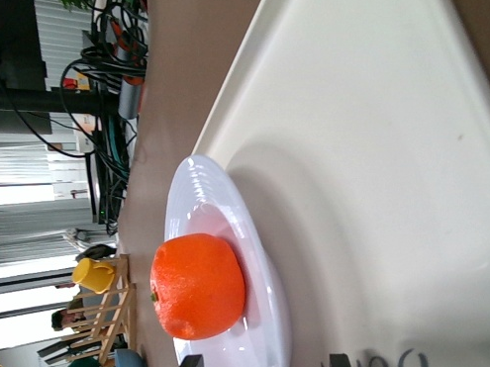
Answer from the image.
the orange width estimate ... 61 mm.
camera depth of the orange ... 240 mm.
